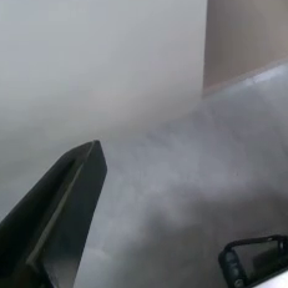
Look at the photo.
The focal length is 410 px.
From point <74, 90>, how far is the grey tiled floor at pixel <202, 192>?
377 mm
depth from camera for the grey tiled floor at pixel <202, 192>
735 mm
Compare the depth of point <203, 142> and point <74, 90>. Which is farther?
Point <203, 142>
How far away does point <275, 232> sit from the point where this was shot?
706 mm
